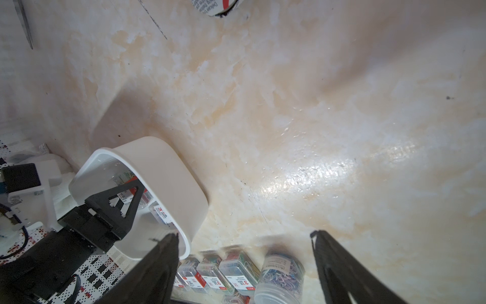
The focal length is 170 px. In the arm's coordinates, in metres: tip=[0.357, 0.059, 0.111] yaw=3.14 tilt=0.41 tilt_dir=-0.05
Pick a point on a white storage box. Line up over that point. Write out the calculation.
White storage box: pixel (147, 156)
Where the gripper would land: (284, 159)
Gap right in the image ≈ -0.156 m
Gap up in the image ≈ -0.008 m
Image right, in the arm's axes = (cos(yaw), sin(yaw)) = (cos(3.14), sin(3.14)) = (-1.000, 0.002)
Image up, in the arm's axes = (-sin(yaw), cos(yaw)) = (-0.002, -1.000)
Move = gap right * image right + gap up * image up = -0.156 * (-1.000, 0.002) + (-0.008) * (-0.002, -1.000) = (0.156, 0.008) m
Goal = tip + move = (0.357, 0.059) + (0.156, 0.008) = (0.513, 0.067) m
Length of the move = sqrt(0.156^2 + 0.008^2) = 0.156 m
Lined up before the move (within 0.02 m)? 0.156 >= 0.02, so no
